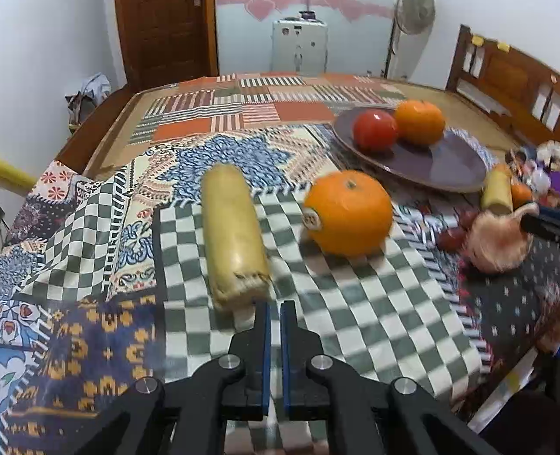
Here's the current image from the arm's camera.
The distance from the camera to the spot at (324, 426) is 0.107m.
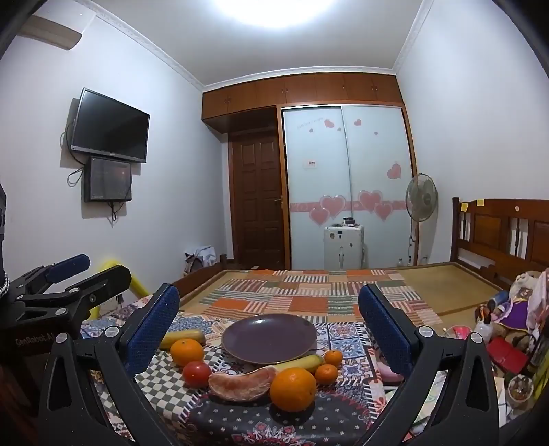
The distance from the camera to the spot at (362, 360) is 0.307m.
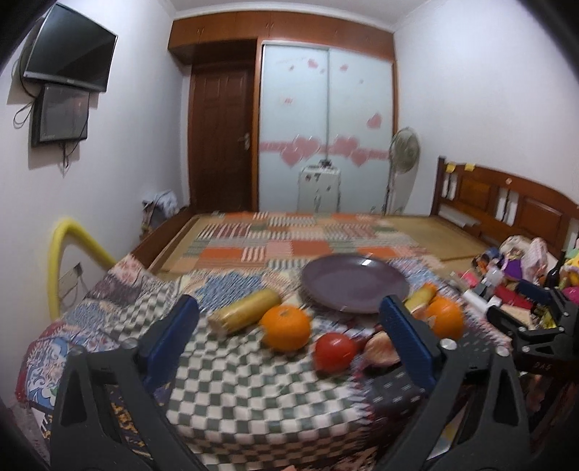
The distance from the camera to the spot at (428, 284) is 0.339m.
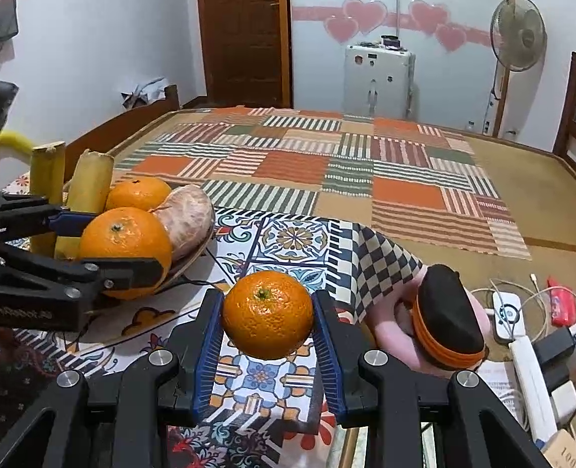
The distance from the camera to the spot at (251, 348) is 0.100m.
